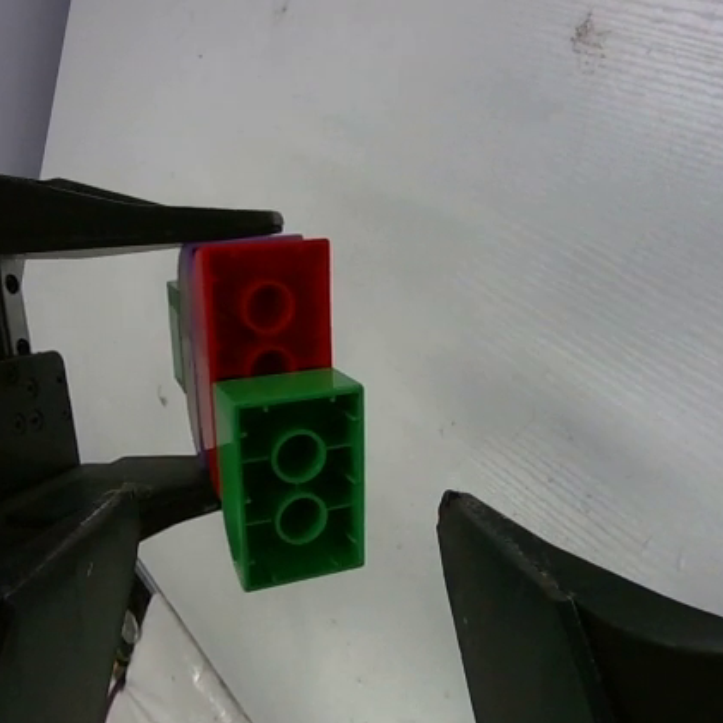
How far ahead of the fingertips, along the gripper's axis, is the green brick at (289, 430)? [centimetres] 1.6 centimetres.
